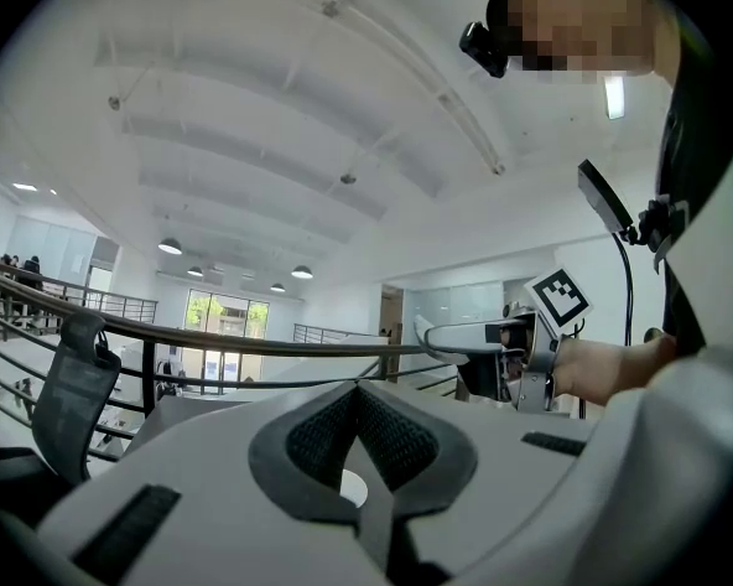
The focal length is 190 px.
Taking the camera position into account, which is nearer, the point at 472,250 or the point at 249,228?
the point at 472,250

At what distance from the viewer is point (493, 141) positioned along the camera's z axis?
181.9 centimetres

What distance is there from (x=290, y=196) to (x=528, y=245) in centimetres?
455.7

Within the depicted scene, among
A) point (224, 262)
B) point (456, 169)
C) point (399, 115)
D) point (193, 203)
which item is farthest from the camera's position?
point (224, 262)

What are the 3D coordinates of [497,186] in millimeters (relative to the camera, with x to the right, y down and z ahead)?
(2039, -1628, 2326)

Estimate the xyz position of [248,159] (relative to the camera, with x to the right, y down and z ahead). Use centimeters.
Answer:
(-210.7, -239.3, 254.2)

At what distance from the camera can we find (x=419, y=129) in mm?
2053

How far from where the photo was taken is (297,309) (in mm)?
7615

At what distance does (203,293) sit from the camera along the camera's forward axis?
597.9cm

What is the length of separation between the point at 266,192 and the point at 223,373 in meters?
7.658

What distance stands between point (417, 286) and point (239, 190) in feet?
17.214

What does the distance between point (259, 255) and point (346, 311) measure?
4.003m

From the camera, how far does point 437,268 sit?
3053 mm

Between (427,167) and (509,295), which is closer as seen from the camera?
(427,167)

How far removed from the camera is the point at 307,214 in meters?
4.499

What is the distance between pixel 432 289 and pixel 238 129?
5722 mm

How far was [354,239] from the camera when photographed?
199.50 inches

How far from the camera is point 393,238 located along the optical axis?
393.0cm

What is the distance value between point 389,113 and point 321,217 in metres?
3.127

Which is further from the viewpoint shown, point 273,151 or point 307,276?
point 307,276

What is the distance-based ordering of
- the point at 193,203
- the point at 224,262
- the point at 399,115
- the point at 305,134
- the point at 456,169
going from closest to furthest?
the point at 399,115
the point at 305,134
the point at 456,169
the point at 193,203
the point at 224,262

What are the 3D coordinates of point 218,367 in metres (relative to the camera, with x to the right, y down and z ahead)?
(-6.421, 3.324, 6.582)

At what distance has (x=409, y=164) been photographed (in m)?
2.695
